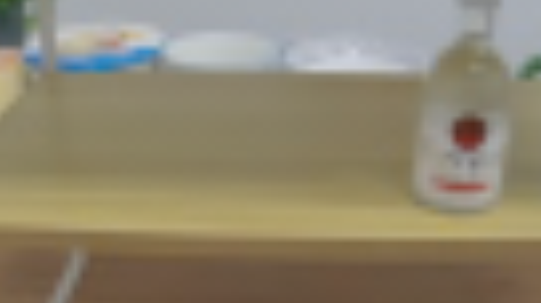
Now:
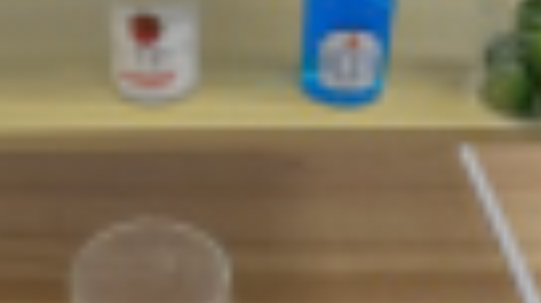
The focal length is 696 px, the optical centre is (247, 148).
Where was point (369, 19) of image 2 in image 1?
out of view
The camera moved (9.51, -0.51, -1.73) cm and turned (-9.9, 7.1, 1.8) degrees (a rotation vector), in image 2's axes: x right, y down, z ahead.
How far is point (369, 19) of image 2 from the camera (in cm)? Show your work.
Match in image 1: out of view, so can't triangulate
Depth ≈ 28.9 cm
